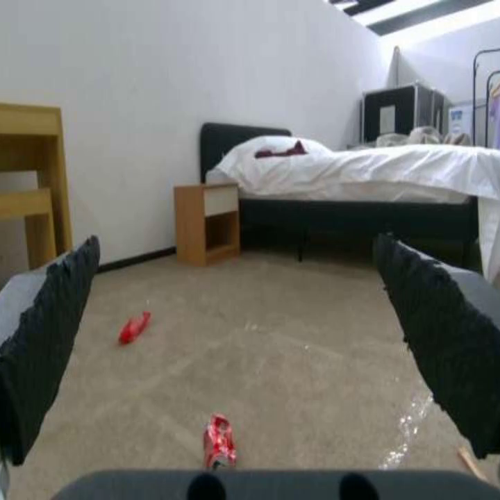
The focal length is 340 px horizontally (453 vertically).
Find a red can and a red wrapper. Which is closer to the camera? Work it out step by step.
Red can: at (219, 438), depth ~ 79.1 cm
Red wrapper: at (133, 326), depth ~ 143.7 cm
Compare the depths: 79.1 < 143.7
Answer: red can
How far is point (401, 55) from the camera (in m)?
5.696
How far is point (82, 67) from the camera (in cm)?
225.5
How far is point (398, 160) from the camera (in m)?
1.879
